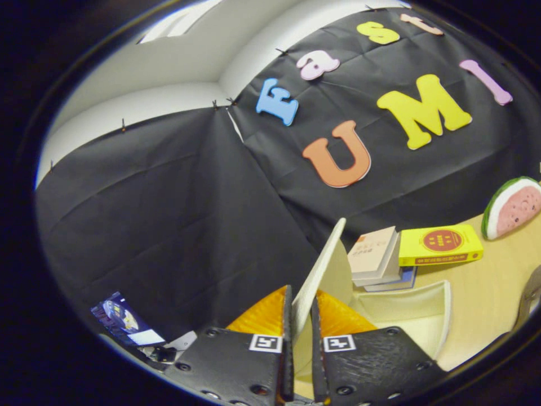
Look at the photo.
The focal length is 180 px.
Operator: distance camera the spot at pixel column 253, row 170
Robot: Approximately 42.7 inches.
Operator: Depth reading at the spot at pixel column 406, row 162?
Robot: Approximately 23.4 inches.
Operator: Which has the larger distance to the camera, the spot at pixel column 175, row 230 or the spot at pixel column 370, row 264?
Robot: The spot at pixel column 175, row 230.
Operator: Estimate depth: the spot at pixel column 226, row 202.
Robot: Approximately 36.8 inches.
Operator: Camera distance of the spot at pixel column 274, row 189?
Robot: Approximately 43.1 inches.
